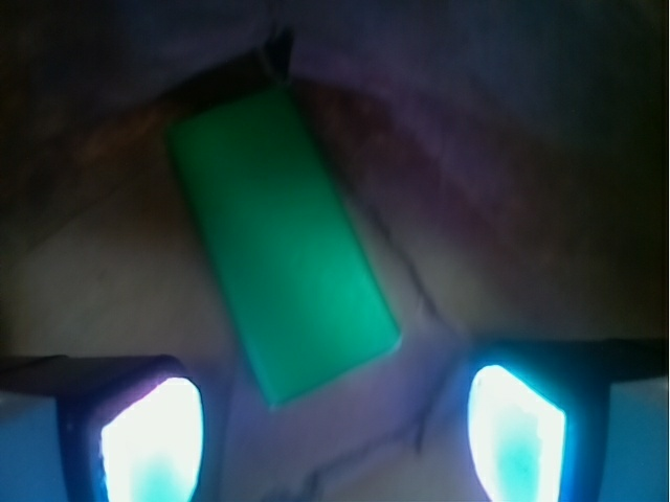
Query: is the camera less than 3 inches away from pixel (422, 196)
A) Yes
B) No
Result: B
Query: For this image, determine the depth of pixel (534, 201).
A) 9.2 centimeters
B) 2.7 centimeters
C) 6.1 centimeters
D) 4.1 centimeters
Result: A
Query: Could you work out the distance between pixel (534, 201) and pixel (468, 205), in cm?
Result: 1.9 centimeters
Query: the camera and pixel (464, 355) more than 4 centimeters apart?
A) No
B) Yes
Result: B
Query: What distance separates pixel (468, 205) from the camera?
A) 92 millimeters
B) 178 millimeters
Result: A
